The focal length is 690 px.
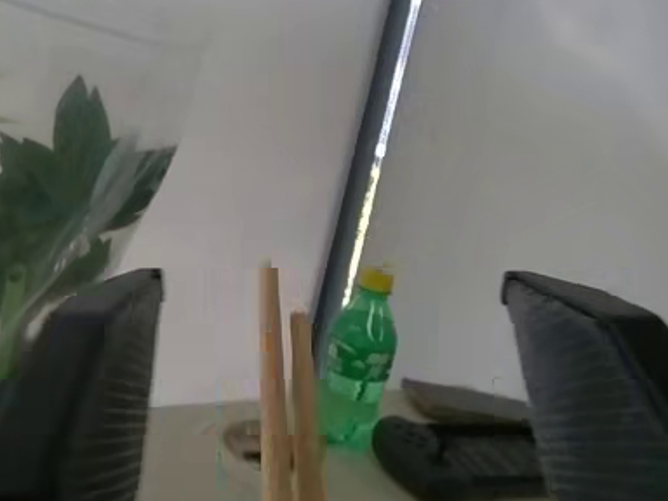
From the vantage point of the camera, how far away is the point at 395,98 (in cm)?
94.4

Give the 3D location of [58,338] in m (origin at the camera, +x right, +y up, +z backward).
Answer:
(-0.029, -0.009, -0.072)

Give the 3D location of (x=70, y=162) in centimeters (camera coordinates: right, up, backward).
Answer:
(-14.0, 4.7, -35.6)

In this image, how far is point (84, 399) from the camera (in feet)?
0.214

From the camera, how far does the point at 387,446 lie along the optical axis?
0.618 m

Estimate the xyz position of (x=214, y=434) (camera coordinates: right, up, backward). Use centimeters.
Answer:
(-10.5, -16.1, -60.1)

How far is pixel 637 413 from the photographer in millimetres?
71

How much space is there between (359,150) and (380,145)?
1.18 inches

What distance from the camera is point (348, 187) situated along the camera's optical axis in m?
0.979

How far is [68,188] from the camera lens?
14.16 inches

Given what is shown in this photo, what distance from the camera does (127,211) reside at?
1.296 ft

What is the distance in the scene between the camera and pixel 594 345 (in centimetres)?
8.0

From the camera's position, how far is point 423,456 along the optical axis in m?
0.596

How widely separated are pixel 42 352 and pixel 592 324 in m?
0.060
